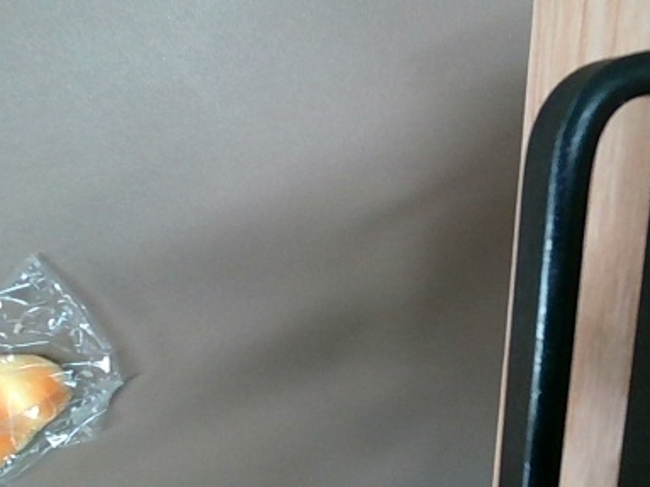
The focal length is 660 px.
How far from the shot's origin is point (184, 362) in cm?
36.0

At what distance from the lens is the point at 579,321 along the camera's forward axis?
0.15 m

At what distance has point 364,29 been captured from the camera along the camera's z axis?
0.34 meters

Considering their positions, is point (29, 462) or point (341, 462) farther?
point (341, 462)

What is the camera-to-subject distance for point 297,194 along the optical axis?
0.35 meters

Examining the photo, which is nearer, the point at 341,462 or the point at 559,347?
the point at 559,347

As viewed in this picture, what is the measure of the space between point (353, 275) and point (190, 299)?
8.9 centimetres

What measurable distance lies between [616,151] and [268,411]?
0.28 m

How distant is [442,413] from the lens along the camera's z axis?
38.6cm

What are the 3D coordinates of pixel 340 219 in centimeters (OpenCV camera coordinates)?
(0.9, -1.2, 35.7)

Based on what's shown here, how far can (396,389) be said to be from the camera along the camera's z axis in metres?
0.38

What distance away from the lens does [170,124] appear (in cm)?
33.8

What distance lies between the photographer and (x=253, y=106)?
341 millimetres

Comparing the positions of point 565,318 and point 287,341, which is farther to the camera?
point 287,341

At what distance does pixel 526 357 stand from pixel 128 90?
280 millimetres

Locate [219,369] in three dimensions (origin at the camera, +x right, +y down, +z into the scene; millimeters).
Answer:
(-58, 70, 364)

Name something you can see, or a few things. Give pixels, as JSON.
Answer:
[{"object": "long thin black wire U-handle", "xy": [549, 382]}]

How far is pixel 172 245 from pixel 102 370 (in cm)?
7.6
